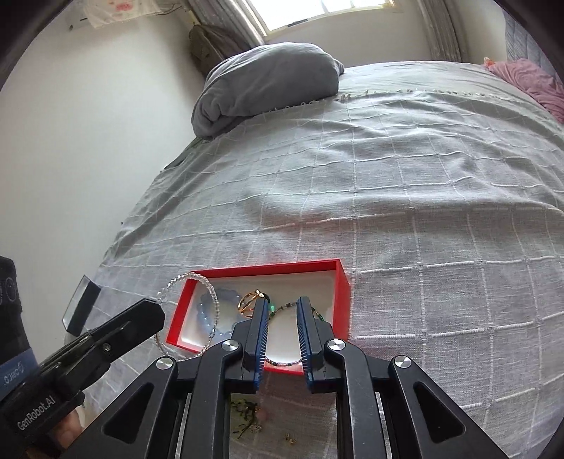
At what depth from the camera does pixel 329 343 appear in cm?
7.9

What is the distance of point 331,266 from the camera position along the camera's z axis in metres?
0.18

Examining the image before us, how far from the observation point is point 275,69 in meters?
0.54

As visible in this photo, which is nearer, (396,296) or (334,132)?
(396,296)

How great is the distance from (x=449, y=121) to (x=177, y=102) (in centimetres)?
198.0

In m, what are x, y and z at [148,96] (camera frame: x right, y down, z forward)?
(-1.065, -1.205, 1.162)

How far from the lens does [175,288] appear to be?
32.5cm

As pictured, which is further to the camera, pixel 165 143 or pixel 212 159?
pixel 165 143

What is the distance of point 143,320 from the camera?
0.09 m

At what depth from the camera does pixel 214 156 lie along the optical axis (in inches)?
23.56

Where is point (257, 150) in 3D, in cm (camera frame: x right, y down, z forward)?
(-6.4, -24.3, 50.3)

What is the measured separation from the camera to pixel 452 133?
0.27 metres

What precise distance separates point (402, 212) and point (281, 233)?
0.16m

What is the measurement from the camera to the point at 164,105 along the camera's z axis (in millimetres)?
1311

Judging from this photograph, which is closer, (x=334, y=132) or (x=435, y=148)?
(x=435, y=148)

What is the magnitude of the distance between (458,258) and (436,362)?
0.350 ft

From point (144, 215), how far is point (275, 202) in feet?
1.60
